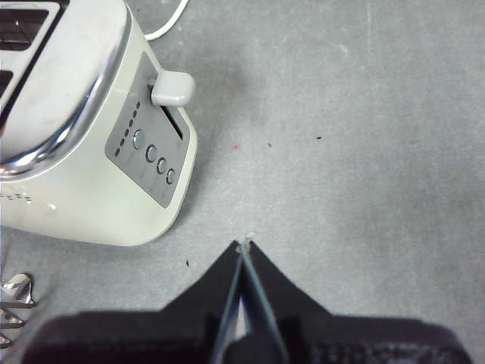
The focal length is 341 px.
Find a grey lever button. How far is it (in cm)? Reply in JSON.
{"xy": [173, 89], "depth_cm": 24.5}
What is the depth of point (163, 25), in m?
0.46
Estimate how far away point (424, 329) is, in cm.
5.7
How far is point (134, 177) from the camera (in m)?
0.25
